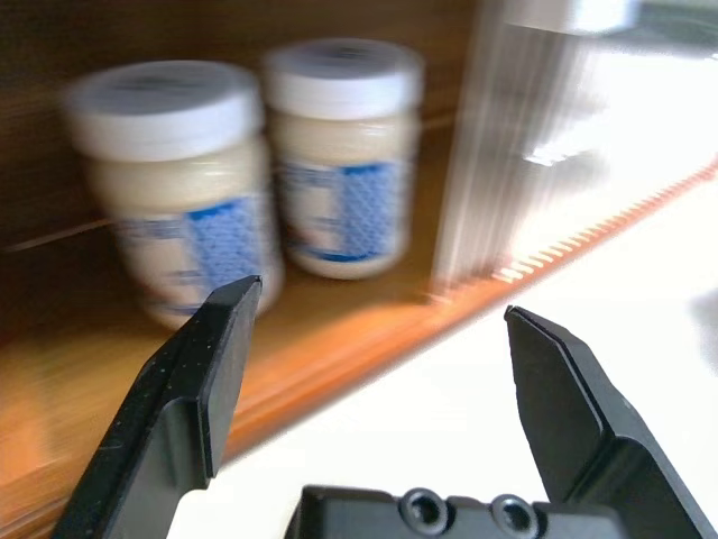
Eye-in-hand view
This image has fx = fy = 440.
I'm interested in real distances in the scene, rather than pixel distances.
Between point x=296, y=98 and point x=168, y=158, what's the distance?
Answer: 0.054 metres.
In terms of distance from the camera, does point x=606, y=441 exceed point x=296, y=98? Answer yes or no.
Answer: No.
Tell me if point x=579, y=263 is nearer to the camera than 0.5 metres. Answer yes or no.
Answer: Yes.
If you measured from the camera, how much farther would point x=258, y=447 be than point x=422, y=511?
Answer: 0.106 metres.
What's the distance to point x=168, y=158 from the camera position?
Answer: 0.144 metres.
What's the distance from my viewpoint to point x=140, y=489?
Answer: 0.060 metres.
